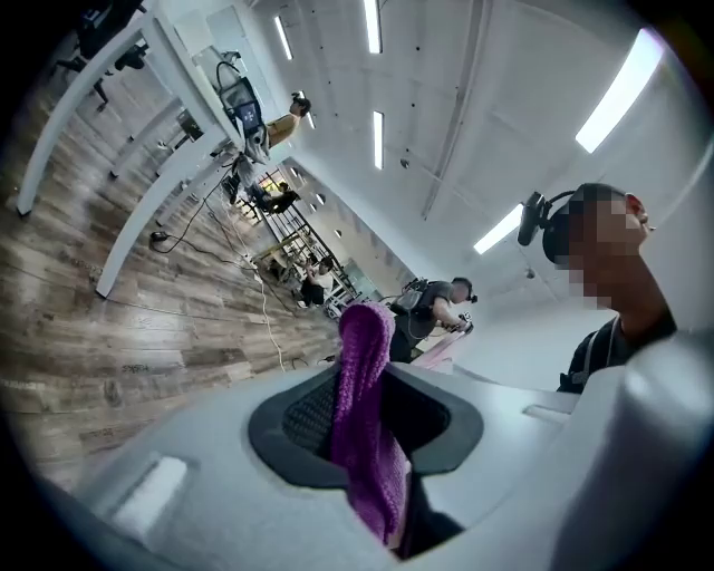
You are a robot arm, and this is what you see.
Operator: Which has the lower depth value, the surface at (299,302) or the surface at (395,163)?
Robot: The surface at (299,302) is nearer.
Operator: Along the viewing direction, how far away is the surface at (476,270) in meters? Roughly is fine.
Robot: 3.2 metres or so.
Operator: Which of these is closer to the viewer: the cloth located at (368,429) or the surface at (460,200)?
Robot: The cloth located at (368,429), by the look of it.
